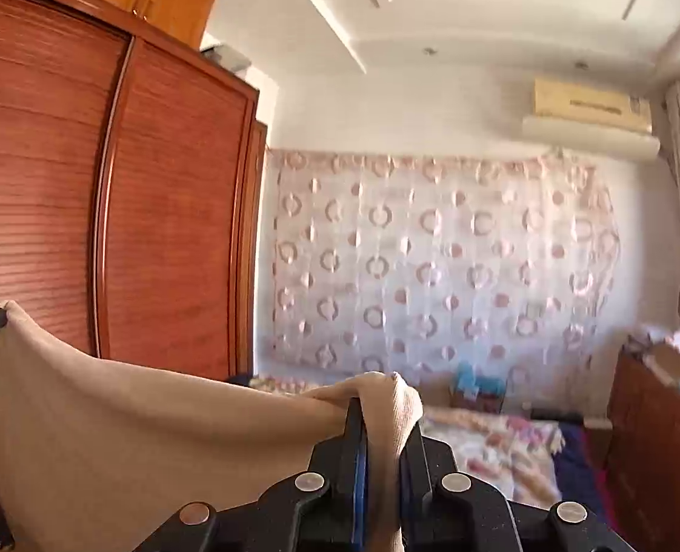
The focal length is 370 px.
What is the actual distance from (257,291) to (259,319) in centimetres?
19.8

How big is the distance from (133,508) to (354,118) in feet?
8.493

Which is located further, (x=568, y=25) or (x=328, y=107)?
(x=328, y=107)

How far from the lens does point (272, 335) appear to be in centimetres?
262.4

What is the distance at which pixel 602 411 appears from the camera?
182.5 centimetres

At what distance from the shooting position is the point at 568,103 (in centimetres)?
183.3

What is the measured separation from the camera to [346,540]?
0.185 ft

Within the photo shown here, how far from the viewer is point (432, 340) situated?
223.9 cm

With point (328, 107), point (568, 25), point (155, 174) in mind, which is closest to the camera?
point (155, 174)

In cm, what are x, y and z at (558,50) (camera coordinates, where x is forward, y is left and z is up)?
(170.4, -123.9, 141.0)

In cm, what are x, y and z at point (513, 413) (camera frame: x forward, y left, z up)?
(186.2, -96.0, -75.7)

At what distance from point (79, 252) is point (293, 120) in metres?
2.042

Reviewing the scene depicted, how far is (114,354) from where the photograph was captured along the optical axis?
3.276 ft

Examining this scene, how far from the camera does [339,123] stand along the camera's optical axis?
2.466 m

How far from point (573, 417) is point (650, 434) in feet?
1.874

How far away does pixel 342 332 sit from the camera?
2436 mm

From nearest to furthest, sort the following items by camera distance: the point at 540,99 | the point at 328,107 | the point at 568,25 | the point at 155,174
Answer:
the point at 155,174 < the point at 568,25 < the point at 540,99 < the point at 328,107

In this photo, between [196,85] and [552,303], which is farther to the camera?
[552,303]

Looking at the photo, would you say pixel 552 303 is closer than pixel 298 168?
Yes

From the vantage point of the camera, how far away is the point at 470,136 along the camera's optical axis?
7.079 ft

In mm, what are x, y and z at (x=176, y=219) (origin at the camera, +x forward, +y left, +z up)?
(1234, 571, 208)

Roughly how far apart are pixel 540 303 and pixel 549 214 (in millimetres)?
535

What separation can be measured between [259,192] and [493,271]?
1676 millimetres
